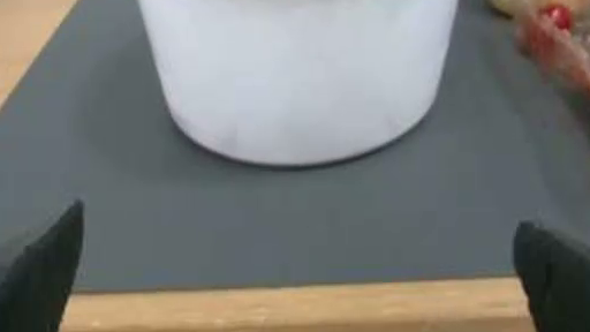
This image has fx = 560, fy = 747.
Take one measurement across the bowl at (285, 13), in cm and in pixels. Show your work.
Real size ≈ 18.1 cm
Edges: (141, 13), (455, 13)
Size in pixels = 455 - 141 = 314 px
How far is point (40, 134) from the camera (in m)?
0.386
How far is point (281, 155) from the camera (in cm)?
32.4
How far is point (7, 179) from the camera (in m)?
0.350
